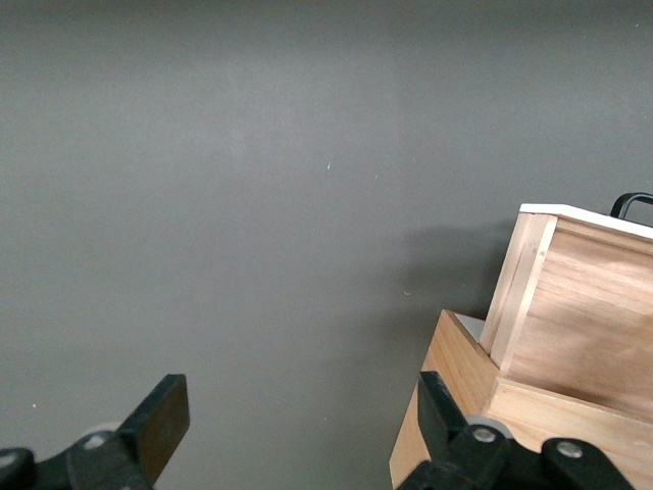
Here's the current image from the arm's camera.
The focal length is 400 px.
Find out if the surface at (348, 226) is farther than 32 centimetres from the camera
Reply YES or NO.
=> YES
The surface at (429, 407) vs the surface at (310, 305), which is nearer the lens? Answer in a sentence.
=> Of the surface at (429, 407) and the surface at (310, 305), the shallower in depth is the surface at (429, 407).
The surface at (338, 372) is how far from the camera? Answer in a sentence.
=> The surface at (338, 372) appears at a camera distance of 58.2 centimetres.
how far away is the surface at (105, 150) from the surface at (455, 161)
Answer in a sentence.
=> The surface at (105, 150) lies at a distance from the surface at (455, 161) of about 47.5 centimetres.
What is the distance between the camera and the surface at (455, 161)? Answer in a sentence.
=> Along the camera's viewing axis, the surface at (455, 161) is 52.1 centimetres out.
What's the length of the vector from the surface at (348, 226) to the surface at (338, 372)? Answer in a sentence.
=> The vector from the surface at (348, 226) to the surface at (338, 372) has a length of 21.7 centimetres.
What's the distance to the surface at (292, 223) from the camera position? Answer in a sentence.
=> From where the picture was taken, the surface at (292, 223) is about 54.5 centimetres away.
